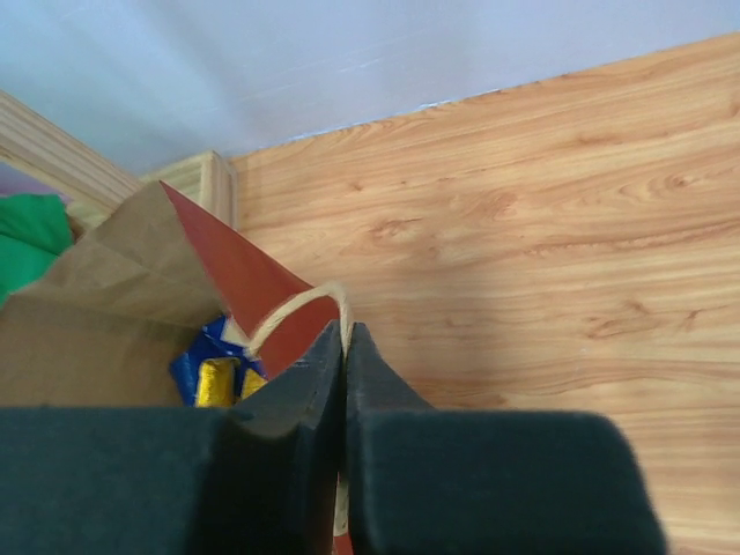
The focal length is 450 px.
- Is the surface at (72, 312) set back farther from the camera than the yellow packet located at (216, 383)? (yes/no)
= No
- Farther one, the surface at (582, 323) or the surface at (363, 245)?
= surface at (363, 245)
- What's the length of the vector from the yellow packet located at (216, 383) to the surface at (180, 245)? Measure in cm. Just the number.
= 12.5
